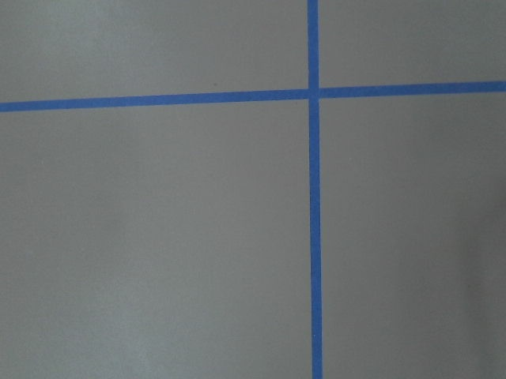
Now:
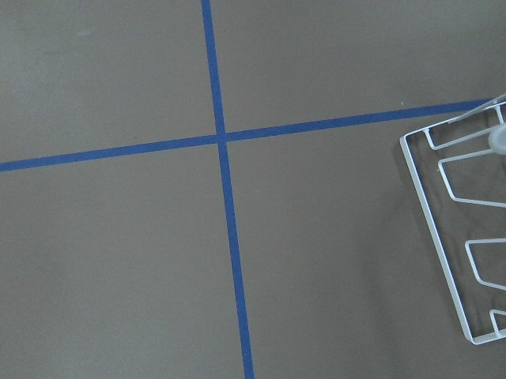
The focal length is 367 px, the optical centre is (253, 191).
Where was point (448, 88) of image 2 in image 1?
out of view
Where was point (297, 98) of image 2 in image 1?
[411, 53]
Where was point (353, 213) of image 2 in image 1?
[462, 198]
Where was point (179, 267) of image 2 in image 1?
[249, 237]
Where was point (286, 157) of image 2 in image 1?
[389, 124]
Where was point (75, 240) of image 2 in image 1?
[137, 194]
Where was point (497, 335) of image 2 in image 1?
out of view
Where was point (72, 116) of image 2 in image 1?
[143, 52]
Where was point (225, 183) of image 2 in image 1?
[312, 147]
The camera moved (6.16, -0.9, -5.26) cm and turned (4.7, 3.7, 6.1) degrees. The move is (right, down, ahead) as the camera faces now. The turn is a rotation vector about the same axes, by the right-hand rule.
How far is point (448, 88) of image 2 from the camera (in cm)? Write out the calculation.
Match in image 1: out of view, so can't triangulate
Depth by eye ≈ 40.2 cm
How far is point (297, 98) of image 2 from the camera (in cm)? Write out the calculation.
Match in image 1: (411, 53)
Lens distortion: small
Without the rotation = (411, 53) rotated by (-4.7, -3.7, -6.1) degrees = (367, 75)
Parallax in x = 367 − 297 = 70 px
Pixels from centre = 367 − 253 = 114 px
Depth = (focal length × move right − pixels from centre × move ahead) ÷ parallax = (367 × 6.16 − 114 × (-5.26)) ÷ 70 = (2260.72 − (-599.64)) ÷ 70 = 2860.36 ÷ 70 = 40.9 cm
